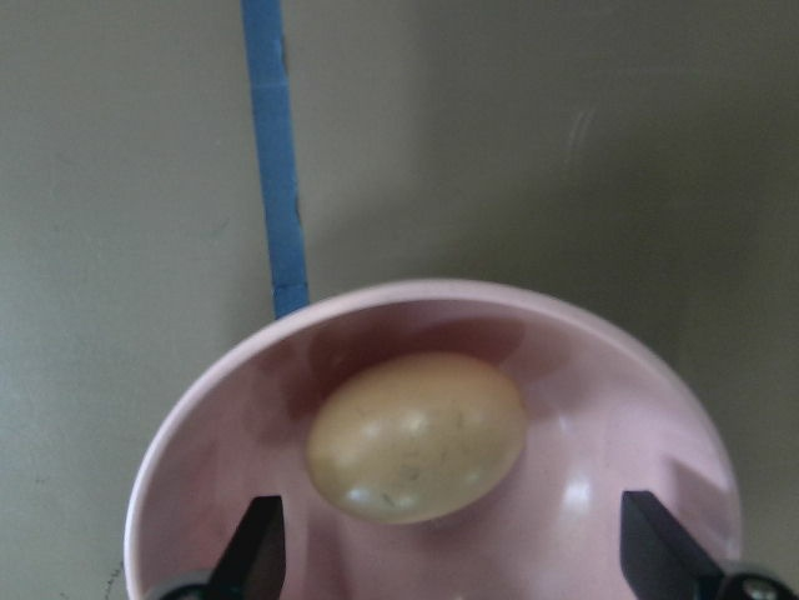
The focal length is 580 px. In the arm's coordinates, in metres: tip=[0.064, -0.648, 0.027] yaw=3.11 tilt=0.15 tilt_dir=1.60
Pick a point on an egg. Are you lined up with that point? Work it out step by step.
Egg: at (417, 436)
Going straight down, the gripper lands at: (447, 509)
Gap right in the image ≈ -0.008 m
Gap up in the image ≈ 0.028 m
Image right, in the arm's axes = (cos(yaw), sin(yaw)) = (cos(3.11), sin(3.11)) = (-1.000, 0.032)
Image up, in the arm's axes = (-sin(yaw), cos(yaw)) = (-0.032, -1.000)
Move = gap right × image right + gap up × image up = -0.008 × (-1.000, 0.032) + 0.028 × (-0.032, -1.000) = (0.007, -0.028) m
New position = tip + move = (0.064, -0.648) + (0.007, -0.028) = (0.071, -0.676) m
Distance to move = √(0.007² + (-0.028)²) = 0.029 m
Lined up (within 0.02 m)? 0.029 ≥ 0.02, so no
